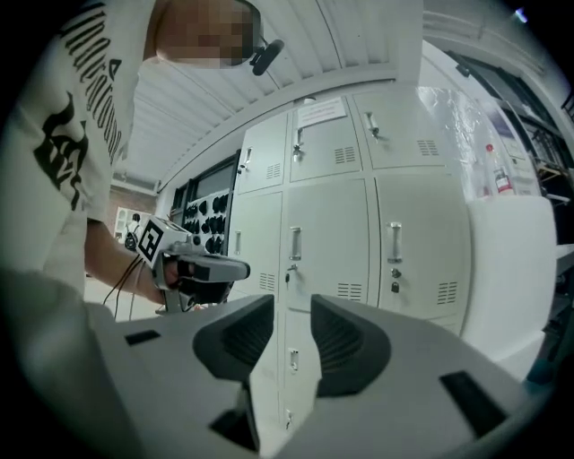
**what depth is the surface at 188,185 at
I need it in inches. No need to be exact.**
103in

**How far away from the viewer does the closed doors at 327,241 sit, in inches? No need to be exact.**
16in

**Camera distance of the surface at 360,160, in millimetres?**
400mm

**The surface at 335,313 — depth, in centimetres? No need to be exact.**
8cm

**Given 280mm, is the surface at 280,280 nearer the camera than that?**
no

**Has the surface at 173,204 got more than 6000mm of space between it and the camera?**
no

